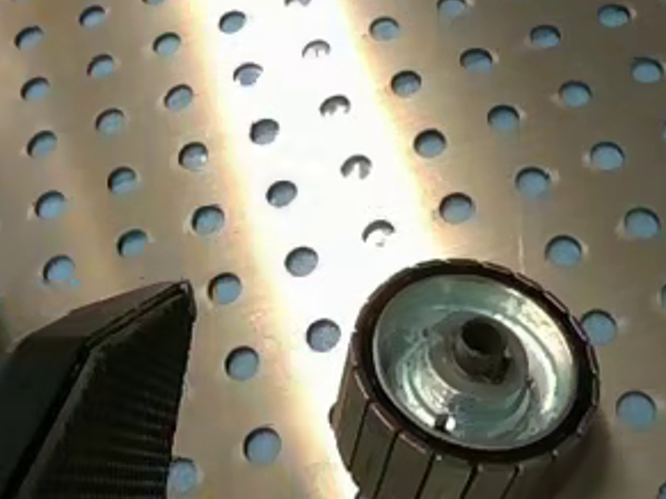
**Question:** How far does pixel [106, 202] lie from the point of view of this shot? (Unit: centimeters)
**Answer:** 18.3 centimeters

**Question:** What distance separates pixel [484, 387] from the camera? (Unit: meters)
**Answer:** 0.133 meters

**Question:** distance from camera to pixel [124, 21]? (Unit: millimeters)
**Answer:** 202 millimeters

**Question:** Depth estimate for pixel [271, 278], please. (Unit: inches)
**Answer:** 6.6 inches

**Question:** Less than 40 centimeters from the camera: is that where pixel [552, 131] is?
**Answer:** Yes

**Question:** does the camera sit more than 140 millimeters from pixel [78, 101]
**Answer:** Yes

